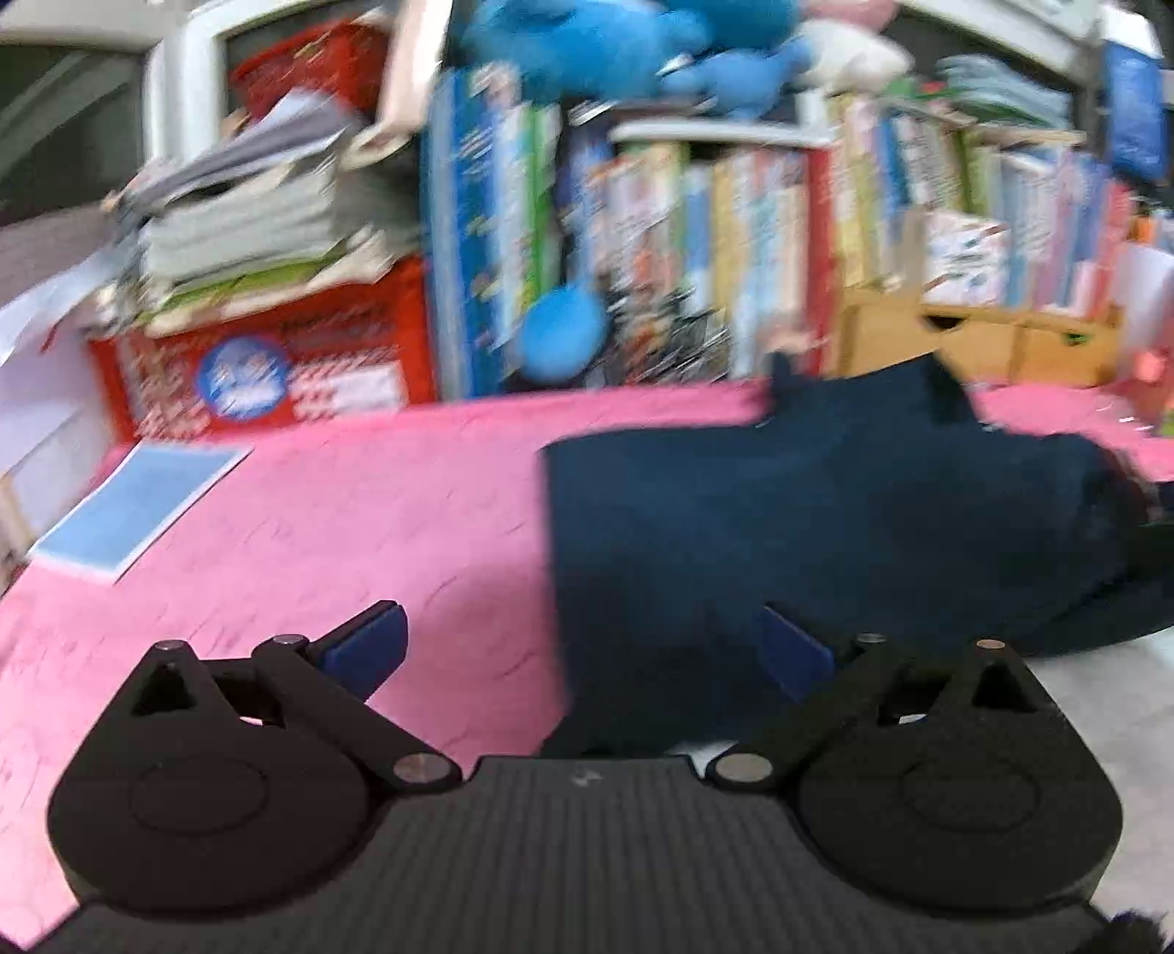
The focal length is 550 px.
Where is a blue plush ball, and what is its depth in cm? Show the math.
Location: (564, 329)
Endpoints: (527, 378), (591, 294)
Size in pixels = sqrt((591 - 527)^2 + (378 - 294)^2) = 106 px
Real size ≈ 8.1 cm
Distance from the camera = focal length * real size / size in pixels = 550 * 8.1 / 106 = 42.0 cm
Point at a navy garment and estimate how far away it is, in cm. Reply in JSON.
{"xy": [870, 508], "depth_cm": 25.4}
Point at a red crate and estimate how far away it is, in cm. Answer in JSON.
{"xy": [340, 57], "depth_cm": 30.8}
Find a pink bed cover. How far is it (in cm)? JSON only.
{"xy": [417, 508], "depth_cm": 31.7}
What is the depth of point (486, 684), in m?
0.202
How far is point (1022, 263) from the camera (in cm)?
43.3
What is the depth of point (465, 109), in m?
0.337
